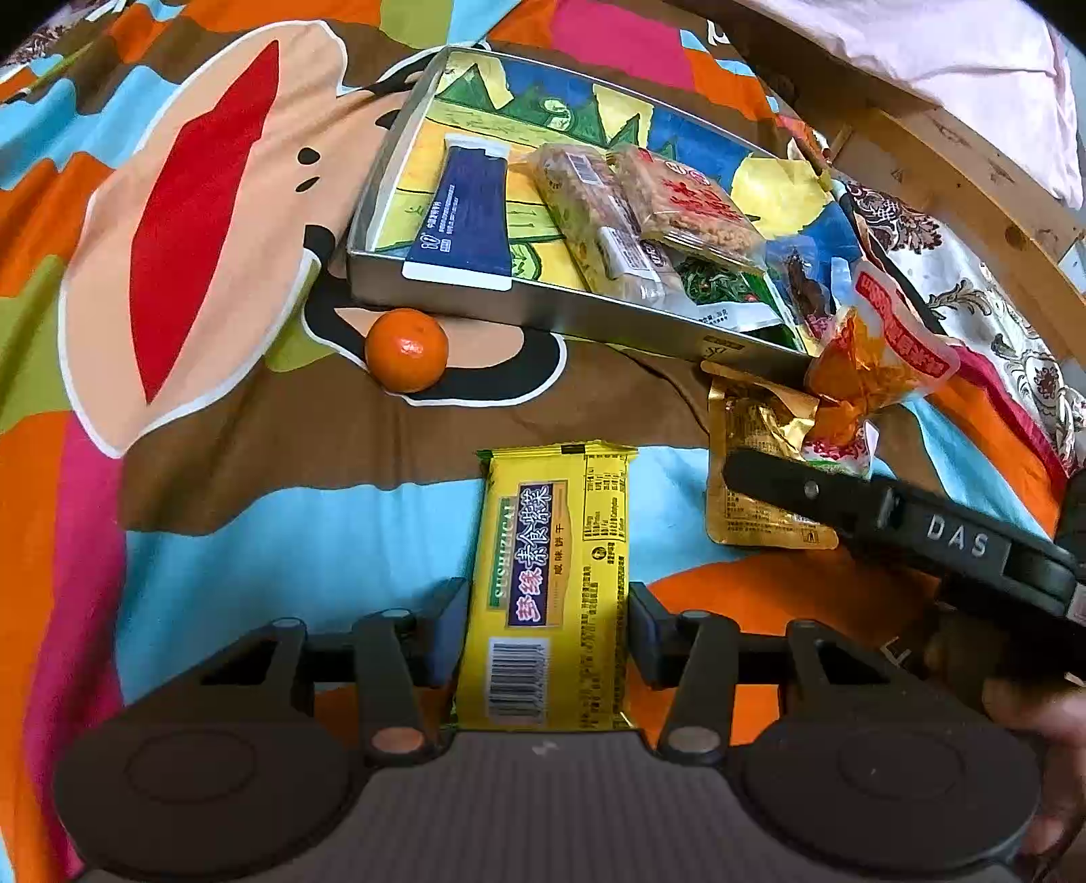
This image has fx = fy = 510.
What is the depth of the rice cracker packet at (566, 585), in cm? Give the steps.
True size: about 4.2 cm
Edges: (473, 582), (626, 588)
Apparent size = sqrt((626 - 473)^2 + (588 - 582)^2) = 153 px
Distance = focal length * true size / apparent size = 510 * 4.2 / 153 = 14.0 cm
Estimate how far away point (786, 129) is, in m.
0.40
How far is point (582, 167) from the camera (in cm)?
24.5
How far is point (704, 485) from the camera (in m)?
0.20
